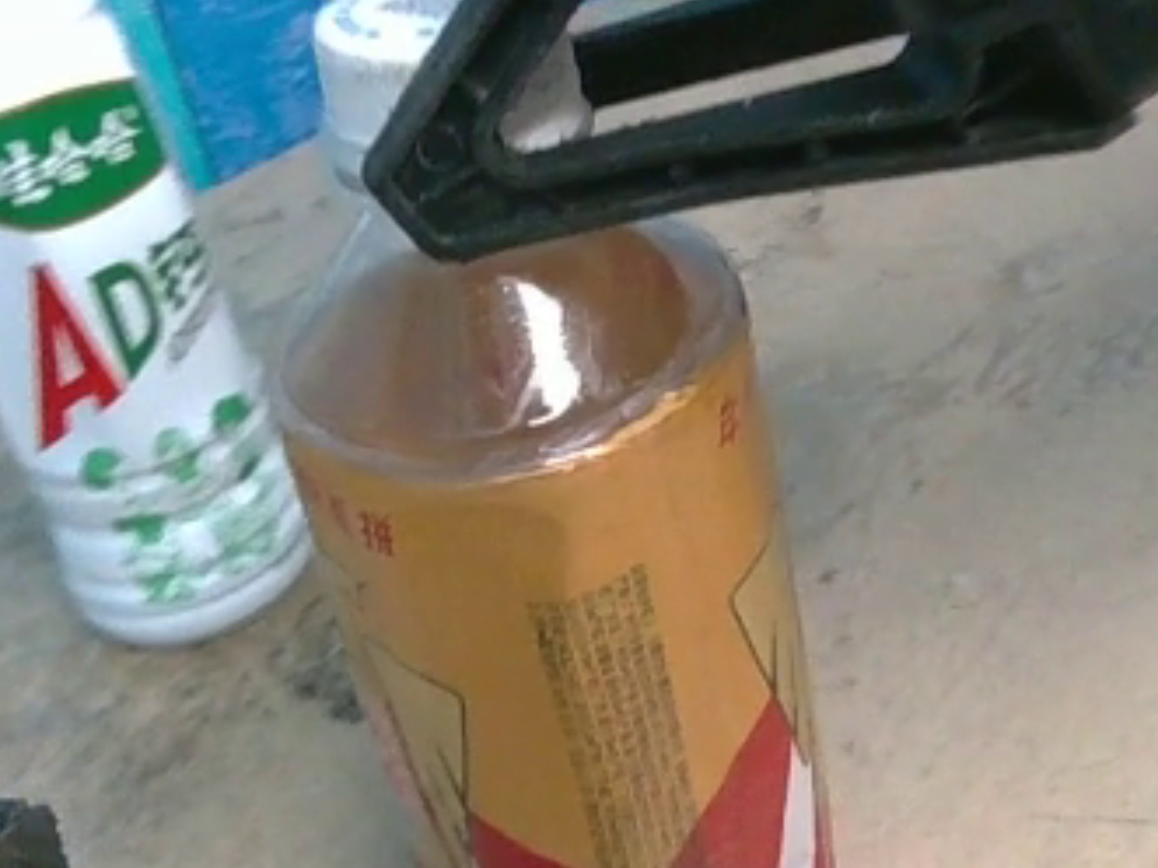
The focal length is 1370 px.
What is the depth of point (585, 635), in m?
0.182
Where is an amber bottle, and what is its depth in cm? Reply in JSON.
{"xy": [585, 670], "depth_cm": 18.5}
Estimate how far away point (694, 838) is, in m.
0.208
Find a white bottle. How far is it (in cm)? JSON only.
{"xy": [78, 292], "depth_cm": 30.4}
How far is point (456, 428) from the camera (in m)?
0.172
